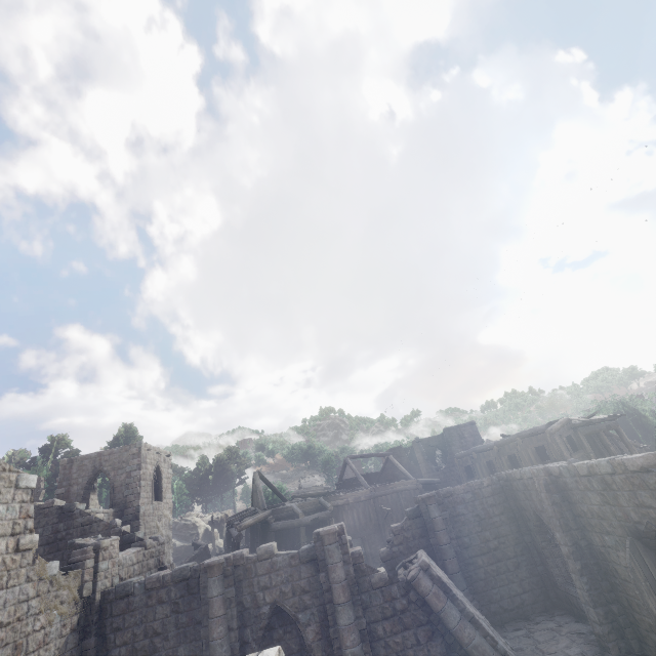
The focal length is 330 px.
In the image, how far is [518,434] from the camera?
2244 centimetres

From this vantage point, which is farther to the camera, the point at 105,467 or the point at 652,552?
the point at 105,467

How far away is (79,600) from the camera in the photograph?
12.3 m

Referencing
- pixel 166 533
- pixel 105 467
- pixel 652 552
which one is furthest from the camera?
pixel 166 533

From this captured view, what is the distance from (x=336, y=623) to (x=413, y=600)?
2967 millimetres

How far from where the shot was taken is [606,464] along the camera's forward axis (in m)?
10.8

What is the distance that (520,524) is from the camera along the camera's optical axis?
677 inches

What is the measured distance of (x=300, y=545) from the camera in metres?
23.3

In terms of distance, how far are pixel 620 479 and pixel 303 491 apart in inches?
3089

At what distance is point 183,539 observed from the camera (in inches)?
1625

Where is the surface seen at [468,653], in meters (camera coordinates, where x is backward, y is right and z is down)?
(-11.37, 4.88, 11.28)

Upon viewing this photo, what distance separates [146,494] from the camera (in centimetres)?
2523

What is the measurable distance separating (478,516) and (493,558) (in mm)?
1913

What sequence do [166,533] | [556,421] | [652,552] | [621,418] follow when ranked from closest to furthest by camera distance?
[652,552] → [556,421] → [166,533] → [621,418]

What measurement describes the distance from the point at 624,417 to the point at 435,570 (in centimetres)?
3608

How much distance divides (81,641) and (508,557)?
62.2ft

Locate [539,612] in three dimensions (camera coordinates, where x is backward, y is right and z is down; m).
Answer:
(-15.72, 10.14, 13.63)

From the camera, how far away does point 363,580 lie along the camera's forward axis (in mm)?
12711

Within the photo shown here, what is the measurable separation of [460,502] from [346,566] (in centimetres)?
845

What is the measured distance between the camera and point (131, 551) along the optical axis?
15930 mm

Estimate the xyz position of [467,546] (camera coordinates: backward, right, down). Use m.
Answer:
(-17.12, 7.30, 11.43)

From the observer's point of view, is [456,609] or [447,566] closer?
[456,609]

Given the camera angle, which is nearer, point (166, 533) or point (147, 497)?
point (147, 497)
